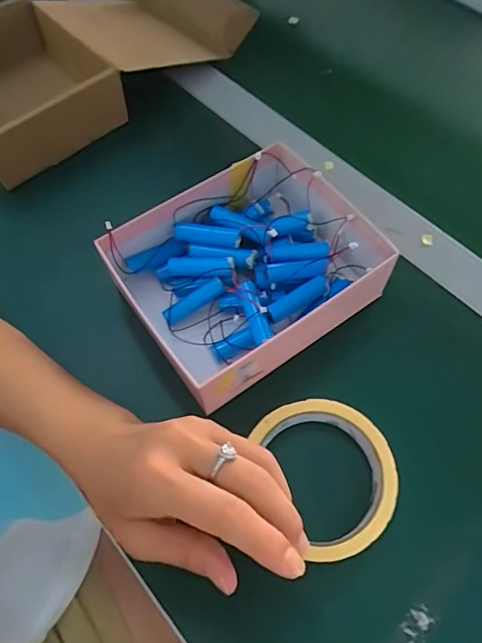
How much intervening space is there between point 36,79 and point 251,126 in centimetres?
23.5

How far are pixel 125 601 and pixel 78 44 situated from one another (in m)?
0.52

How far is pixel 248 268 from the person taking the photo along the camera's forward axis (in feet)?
1.17

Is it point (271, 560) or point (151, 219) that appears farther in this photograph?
point (151, 219)

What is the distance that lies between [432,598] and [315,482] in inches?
3.65

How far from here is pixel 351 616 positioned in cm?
27.0

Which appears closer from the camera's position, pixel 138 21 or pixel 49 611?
pixel 49 611

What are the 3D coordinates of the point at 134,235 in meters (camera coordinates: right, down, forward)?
(-0.079, -0.063, 0.349)

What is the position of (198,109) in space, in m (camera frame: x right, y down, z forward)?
(-0.043, -0.213, 0.474)

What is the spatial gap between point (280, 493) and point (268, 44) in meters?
0.55

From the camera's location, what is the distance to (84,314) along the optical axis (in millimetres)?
690

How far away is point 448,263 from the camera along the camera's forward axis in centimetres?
38.1

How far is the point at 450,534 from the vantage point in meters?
0.28

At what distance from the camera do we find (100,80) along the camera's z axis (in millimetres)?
408

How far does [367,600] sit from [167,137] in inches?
16.80

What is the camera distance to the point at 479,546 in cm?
28.2

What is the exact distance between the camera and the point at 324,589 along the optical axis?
27.6 cm

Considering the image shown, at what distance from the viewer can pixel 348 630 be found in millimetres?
267

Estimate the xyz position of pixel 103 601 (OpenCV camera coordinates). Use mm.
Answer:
(-119, 242, 408)

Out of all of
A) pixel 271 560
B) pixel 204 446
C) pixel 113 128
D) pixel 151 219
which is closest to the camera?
pixel 271 560

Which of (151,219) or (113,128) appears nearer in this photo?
(151,219)

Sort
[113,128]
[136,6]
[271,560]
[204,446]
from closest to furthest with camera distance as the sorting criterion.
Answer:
[271,560], [204,446], [113,128], [136,6]

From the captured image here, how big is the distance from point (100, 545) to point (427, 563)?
0.956 ft
